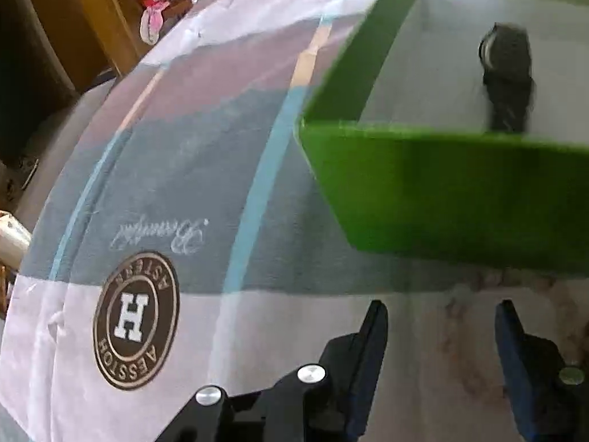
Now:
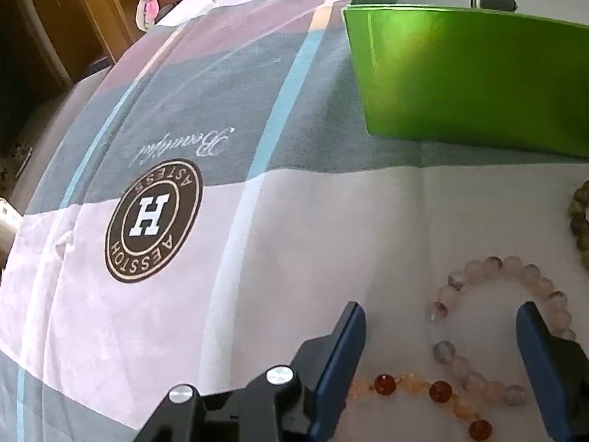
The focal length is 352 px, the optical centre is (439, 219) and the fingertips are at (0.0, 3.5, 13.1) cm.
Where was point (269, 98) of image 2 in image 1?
[244, 184]
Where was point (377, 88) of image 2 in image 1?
[353, 215]
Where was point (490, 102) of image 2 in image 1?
[486, 220]
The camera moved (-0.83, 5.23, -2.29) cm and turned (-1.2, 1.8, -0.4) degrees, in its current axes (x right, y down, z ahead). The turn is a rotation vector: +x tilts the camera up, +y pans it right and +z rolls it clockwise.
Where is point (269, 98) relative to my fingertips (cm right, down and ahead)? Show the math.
Match in image 1: (244, 184)
Lens distortion: too large to triangulate
Depth by eye ≈ 19.6 cm
Right of the camera ≈ -10.8 cm
Down from the camera ≈ -7.7 cm
Offset = (right, down, depth) - fingertips = (-10.8, -7.7, 19.6) - (0.0, 3.5, 13.1) = (-10.8, -11.2, 6.5) cm
Is that point where the fingertips would close? no
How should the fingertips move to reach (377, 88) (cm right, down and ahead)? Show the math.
Match in image 1: (353, 215)
Lens distortion: small
With the camera's turn undone = (353, 215) rotated by (1.2, -1.8, 0.4) degrees = (341, 207)
Parallax in y = 207 - 88 = 119 px
Pixels from centre = 207 - 219 = -12 px
Depth = (focal length × move down - pixels from centre × move ahead) / parallax = (352 × 5.23 - (-12) × (-2.29)) / 119 = (1840.96 - 27.48) / 119 = 1813.48 / 119 = 15.2 cm
Right of the camera ≈ -2.9 cm
Down from the camera ≈ -6.0 cm
Offset = (right, down, depth) - fingertips = (-2.9, -6.0, 15.2) - (0.0, 3.5, 13.1) = (-2.9, -9.5, 2.1) cm
Is that point where the fingertips would close? no
